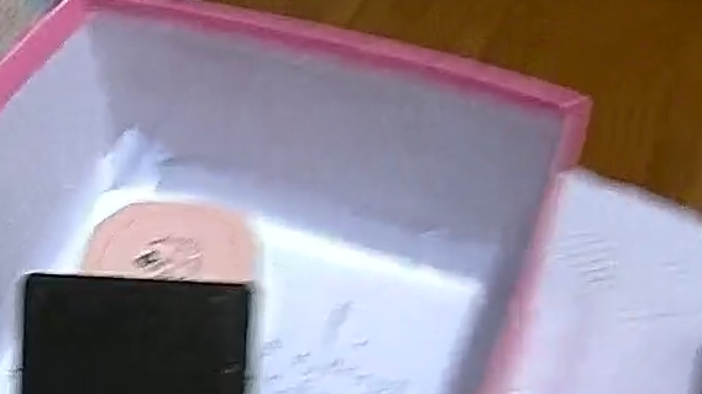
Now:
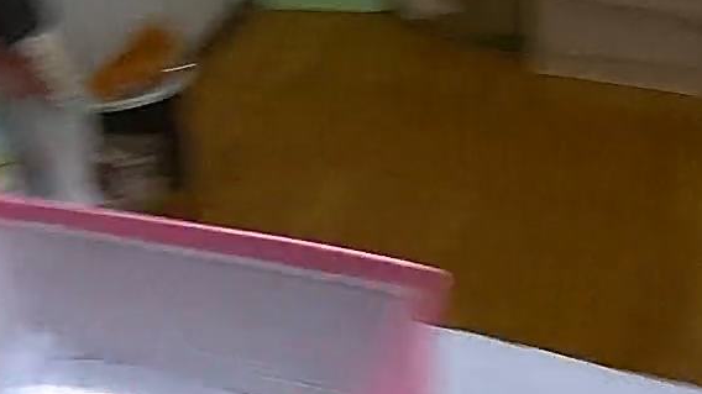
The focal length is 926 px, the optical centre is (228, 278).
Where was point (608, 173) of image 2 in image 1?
[623, 22]
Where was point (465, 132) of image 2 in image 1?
out of view
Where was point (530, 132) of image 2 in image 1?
out of view
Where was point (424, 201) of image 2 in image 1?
[438, 30]
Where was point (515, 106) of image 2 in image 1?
out of view
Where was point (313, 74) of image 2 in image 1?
out of view
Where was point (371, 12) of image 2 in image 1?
out of view
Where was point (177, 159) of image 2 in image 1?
out of view
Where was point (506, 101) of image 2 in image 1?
out of view
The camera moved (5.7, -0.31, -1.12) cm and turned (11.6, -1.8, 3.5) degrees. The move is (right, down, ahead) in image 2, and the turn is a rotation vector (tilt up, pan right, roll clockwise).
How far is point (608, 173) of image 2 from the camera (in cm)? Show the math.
In image 1: (623, 22)
Lens distortion: too large to triangulate
Depth ~ 167.9 cm
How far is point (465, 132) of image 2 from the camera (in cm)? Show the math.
In image 1: out of view, so can't triangulate
Depth ~ 186.4 cm
